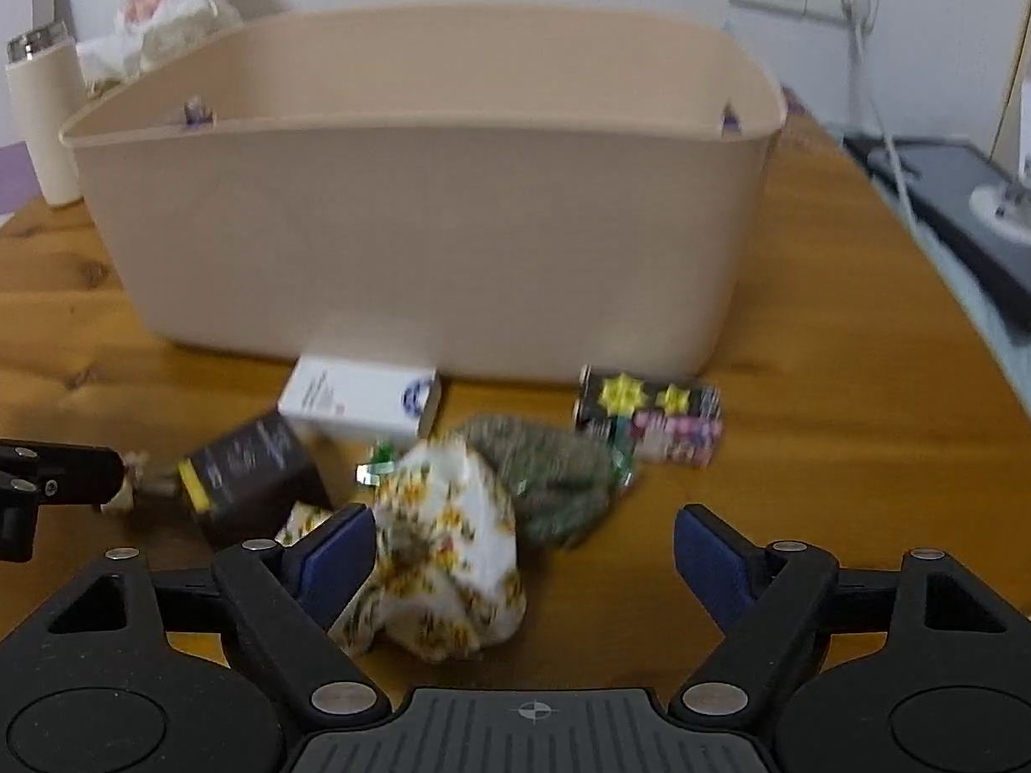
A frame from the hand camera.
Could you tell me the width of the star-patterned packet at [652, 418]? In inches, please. 1.2
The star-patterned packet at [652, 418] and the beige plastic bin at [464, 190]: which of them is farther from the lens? star-patterned packet
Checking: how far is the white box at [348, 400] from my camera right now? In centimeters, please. 23.4
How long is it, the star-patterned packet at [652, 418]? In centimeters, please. 5.2
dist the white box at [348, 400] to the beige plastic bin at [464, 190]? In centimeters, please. 9.6
